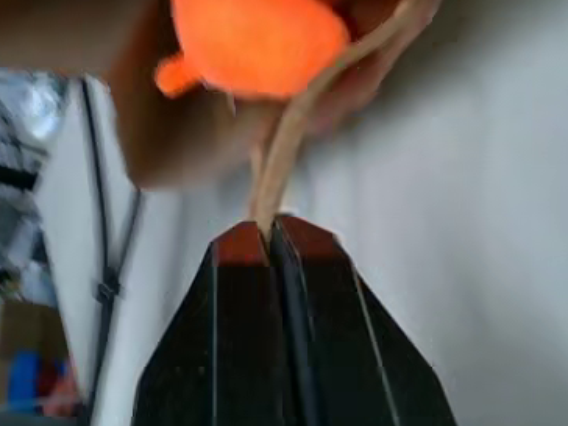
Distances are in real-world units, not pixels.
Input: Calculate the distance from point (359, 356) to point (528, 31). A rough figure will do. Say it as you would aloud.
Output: thirteen centimetres
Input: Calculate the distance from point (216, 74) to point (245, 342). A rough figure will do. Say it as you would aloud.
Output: ten centimetres
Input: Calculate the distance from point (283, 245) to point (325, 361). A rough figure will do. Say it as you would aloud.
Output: two centimetres
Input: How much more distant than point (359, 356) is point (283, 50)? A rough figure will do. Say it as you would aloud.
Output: eight centimetres
